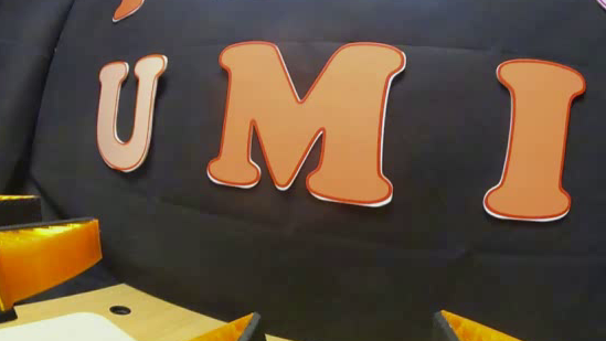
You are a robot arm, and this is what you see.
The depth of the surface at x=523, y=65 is 46.7 centimetres.
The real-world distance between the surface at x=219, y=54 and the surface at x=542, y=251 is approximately 73.7 centimetres.
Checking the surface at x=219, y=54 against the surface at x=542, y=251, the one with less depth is the surface at x=542, y=251.
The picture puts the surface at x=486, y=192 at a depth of 50.5 centimetres.
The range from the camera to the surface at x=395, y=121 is 54.9 centimetres.
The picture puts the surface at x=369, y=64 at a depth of 56.1 centimetres.
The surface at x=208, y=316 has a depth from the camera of 76.4 centimetres.
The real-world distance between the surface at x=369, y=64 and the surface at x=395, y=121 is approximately 12.0 centimetres.
